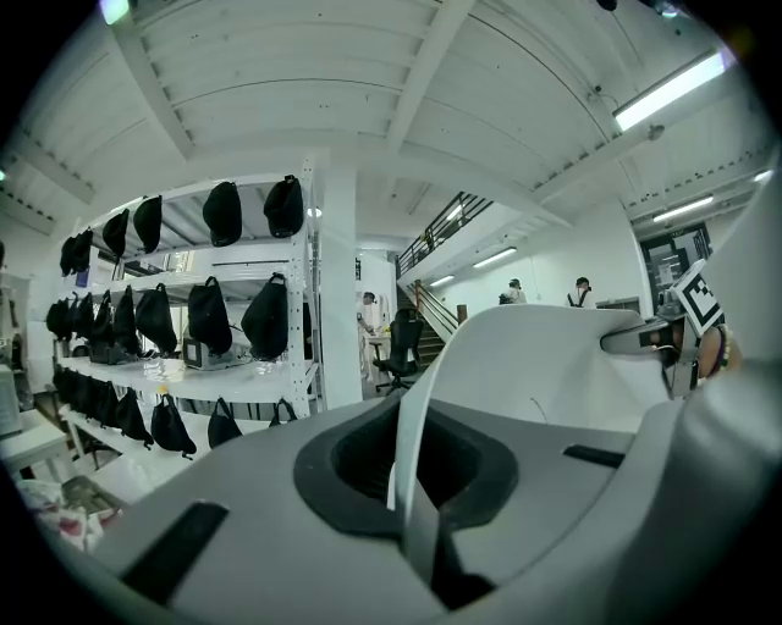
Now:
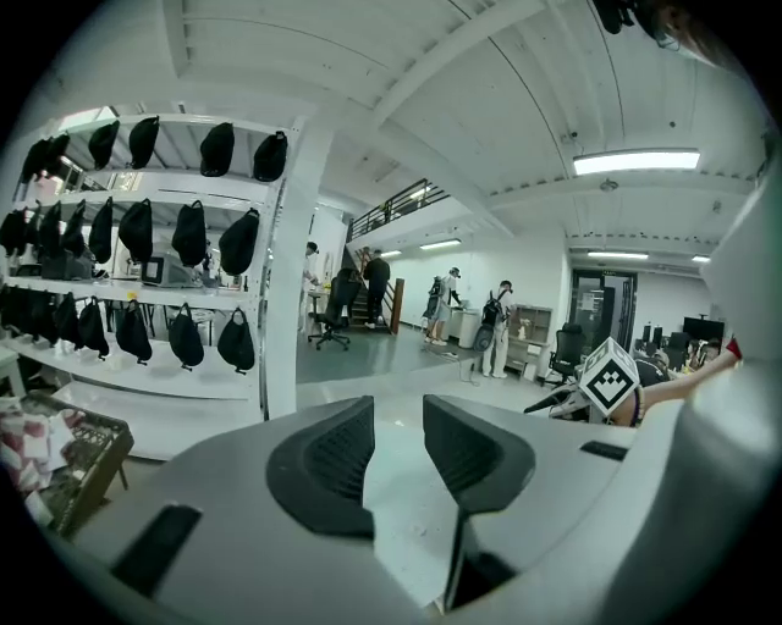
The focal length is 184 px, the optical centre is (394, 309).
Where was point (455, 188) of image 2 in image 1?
[495, 192]
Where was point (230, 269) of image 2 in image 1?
[263, 351]
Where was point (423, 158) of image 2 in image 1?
[454, 170]
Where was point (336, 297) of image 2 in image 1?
[398, 342]
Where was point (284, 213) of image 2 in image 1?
[324, 266]
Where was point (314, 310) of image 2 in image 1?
[378, 358]
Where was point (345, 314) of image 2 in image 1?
[411, 358]
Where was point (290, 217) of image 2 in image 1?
[331, 270]
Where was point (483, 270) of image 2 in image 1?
[549, 273]
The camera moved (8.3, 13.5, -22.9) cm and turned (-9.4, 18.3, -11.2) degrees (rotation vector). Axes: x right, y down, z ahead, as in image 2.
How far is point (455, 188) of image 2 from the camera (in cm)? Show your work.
Match in image 1: (495, 192)
Lens distortion: too large to triangulate
Depth ≈ 203.7 cm
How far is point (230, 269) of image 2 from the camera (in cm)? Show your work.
Match in image 1: (263, 351)
Lens distortion: too large to triangulate
Depth ≈ 59.9 cm
